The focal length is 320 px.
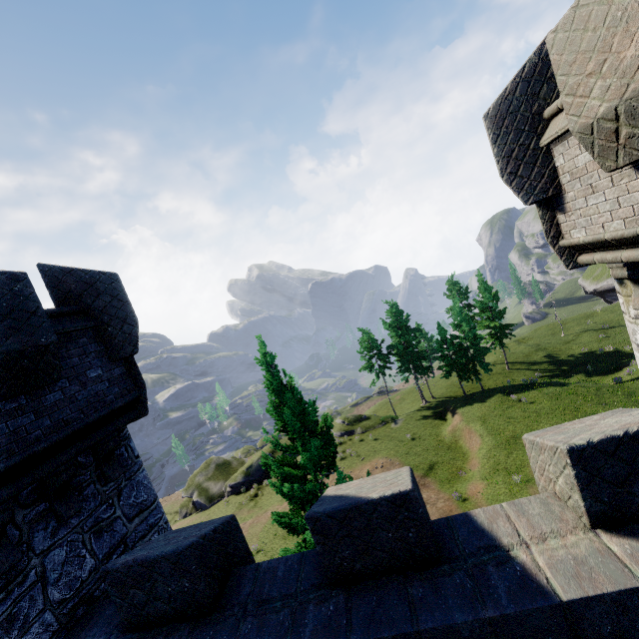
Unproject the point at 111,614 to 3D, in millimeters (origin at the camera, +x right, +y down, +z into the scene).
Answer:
(-3128, 4433, 4801)

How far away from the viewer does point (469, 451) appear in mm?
27156

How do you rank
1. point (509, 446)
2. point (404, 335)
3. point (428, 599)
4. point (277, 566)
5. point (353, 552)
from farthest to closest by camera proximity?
point (404, 335) → point (509, 446) → point (277, 566) → point (353, 552) → point (428, 599)

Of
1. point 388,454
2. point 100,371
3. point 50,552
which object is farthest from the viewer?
point 388,454

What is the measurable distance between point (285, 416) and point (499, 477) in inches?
770

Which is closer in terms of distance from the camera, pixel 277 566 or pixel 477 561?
pixel 477 561

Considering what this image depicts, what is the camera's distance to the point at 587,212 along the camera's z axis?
4.89 m

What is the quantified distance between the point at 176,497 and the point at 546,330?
69261 millimetres

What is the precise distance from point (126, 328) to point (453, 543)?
274 inches

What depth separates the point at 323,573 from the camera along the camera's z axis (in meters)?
4.14

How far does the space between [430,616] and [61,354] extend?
6633 mm

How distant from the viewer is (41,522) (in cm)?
495

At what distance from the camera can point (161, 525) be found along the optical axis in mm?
7016

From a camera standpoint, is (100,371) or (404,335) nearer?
(100,371)

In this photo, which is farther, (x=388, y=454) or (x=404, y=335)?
(x=404, y=335)

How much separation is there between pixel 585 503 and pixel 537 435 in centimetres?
91

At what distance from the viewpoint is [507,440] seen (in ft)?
78.3

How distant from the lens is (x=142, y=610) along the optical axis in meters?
4.28

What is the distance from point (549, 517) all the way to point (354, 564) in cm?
237

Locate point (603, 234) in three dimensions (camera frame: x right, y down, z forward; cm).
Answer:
(416, -125, 468)

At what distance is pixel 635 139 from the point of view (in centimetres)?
341

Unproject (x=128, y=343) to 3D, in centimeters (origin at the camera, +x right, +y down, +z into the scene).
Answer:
(-409, 52, 684)

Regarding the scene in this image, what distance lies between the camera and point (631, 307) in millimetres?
5332
